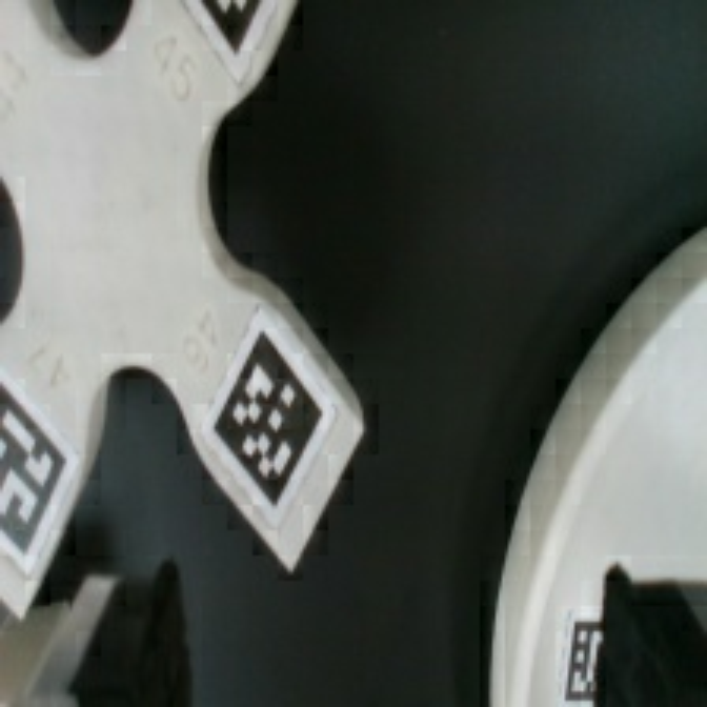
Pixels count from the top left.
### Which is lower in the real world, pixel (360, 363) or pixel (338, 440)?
pixel (360, 363)

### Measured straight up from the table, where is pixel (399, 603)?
0 cm

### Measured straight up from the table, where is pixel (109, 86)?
4 cm

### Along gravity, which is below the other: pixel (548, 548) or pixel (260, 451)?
pixel (548, 548)

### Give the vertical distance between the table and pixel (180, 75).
4 cm

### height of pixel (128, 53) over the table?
4 cm

